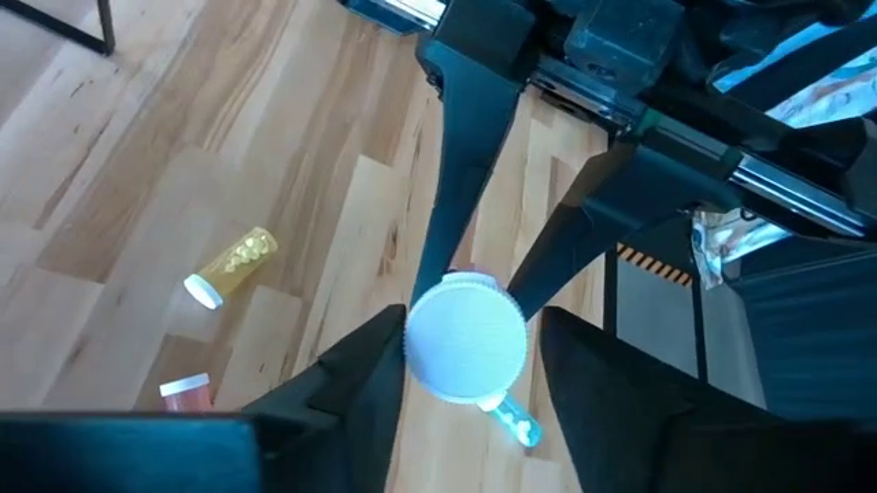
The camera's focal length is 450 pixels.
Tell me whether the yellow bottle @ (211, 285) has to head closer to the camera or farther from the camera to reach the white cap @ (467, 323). closer
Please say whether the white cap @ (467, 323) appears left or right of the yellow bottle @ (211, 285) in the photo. right
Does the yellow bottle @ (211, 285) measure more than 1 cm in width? yes
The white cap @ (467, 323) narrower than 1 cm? no
